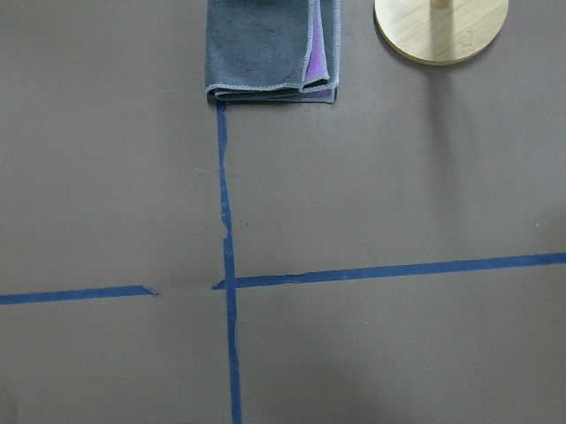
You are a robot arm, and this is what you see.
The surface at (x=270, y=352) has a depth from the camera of 15.6 inches.
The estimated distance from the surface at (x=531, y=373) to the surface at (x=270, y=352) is 9.5 inches.
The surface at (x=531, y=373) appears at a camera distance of 14.7 inches.
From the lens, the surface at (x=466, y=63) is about 16.0 inches away.
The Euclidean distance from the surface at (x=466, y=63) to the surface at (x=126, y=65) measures 13.8 inches.
